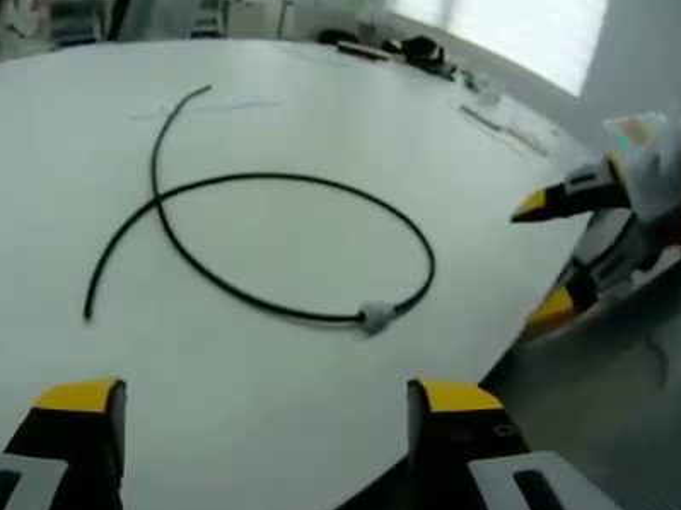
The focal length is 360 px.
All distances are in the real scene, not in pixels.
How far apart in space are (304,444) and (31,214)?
34.4 cm

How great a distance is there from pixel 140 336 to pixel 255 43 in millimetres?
1163

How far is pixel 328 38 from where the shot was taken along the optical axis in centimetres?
144.5

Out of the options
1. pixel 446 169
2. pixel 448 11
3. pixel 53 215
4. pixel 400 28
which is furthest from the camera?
pixel 400 28

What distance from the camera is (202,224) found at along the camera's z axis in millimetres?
345

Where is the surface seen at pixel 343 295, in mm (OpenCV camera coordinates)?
(4, 38, 333)

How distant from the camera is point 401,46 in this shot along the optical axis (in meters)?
1.47

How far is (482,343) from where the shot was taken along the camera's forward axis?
13.21 inches

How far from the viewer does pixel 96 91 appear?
51.8cm

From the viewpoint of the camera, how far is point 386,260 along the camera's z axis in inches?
15.32

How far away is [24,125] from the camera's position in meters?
0.38

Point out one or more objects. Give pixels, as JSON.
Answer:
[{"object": "small pale cable gland", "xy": [374, 316]}, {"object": "mesh chair", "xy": [669, 391]}]

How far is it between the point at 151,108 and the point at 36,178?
0.26 metres

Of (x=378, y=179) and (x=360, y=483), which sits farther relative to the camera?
(x=378, y=179)

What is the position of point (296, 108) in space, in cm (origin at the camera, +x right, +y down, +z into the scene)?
(-7.9, -28.2, 65.3)

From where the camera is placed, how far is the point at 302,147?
20.96 inches

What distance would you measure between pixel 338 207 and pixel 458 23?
2503mm

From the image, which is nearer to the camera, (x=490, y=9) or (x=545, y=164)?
(x=545, y=164)
